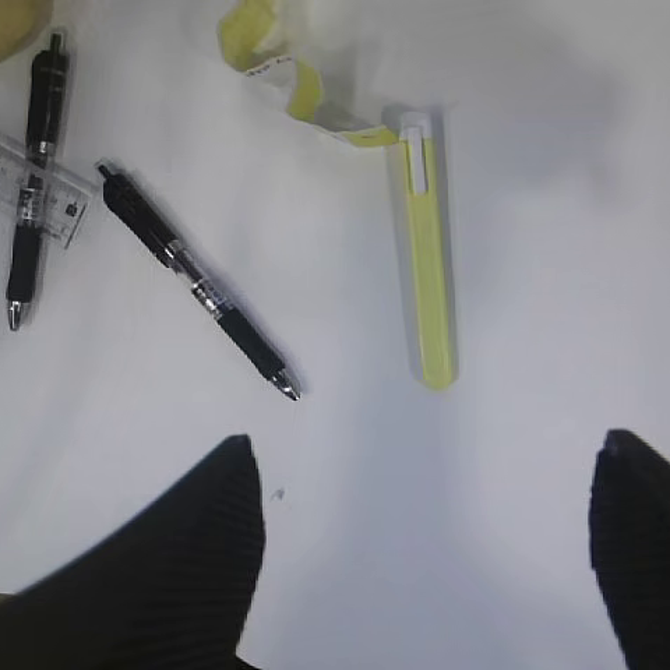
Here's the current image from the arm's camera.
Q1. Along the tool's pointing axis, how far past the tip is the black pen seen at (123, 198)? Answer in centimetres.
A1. Roughly 22.8 cm.

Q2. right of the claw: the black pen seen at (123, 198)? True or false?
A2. False.

